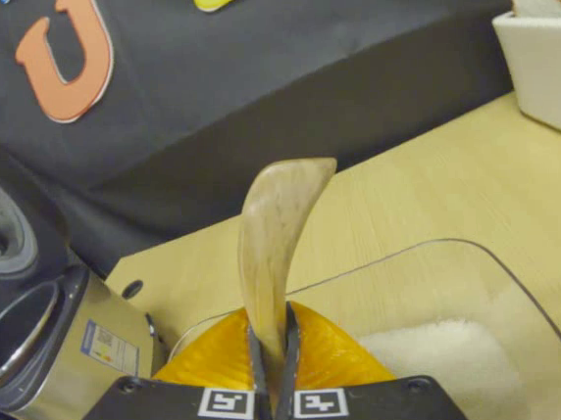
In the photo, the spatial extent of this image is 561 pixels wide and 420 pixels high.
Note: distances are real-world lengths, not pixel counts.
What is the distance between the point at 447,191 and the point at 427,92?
0.680 ft

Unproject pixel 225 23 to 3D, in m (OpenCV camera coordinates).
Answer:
(-0.089, -0.344, 0.442)

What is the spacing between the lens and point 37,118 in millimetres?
645

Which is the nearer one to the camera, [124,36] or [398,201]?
[398,201]

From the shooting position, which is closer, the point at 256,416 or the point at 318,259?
the point at 256,416

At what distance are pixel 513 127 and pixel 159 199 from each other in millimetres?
725

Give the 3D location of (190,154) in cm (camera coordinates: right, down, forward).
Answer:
(-17.7, -12.5, 61.4)

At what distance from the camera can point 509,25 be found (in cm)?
26.9

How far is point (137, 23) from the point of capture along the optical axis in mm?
464

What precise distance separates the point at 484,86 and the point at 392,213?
0.305 metres

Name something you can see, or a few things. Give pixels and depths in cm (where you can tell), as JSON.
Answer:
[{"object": "clear rice container", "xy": [511, 298]}, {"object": "wooden spoon", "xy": [276, 239], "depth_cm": 10.7}]

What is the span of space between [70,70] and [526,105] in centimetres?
87.9

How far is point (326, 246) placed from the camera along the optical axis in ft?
1.357

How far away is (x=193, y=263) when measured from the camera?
540 millimetres

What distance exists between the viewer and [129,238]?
0.829 metres

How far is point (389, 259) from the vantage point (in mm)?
336

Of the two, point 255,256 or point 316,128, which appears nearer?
point 255,256

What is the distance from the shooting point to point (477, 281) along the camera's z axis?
0.827 feet
